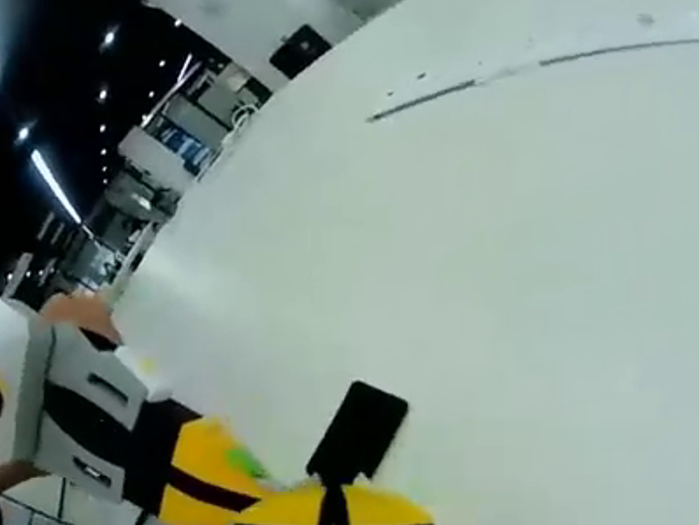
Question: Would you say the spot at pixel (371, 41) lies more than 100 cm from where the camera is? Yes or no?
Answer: no

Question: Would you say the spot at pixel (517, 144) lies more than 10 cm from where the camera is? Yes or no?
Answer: yes

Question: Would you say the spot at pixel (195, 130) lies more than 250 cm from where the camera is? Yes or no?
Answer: yes

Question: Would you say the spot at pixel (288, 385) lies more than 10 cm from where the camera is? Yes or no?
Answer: yes

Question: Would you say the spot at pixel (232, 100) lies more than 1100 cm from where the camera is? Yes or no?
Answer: no

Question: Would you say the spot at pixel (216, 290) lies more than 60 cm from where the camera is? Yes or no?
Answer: no

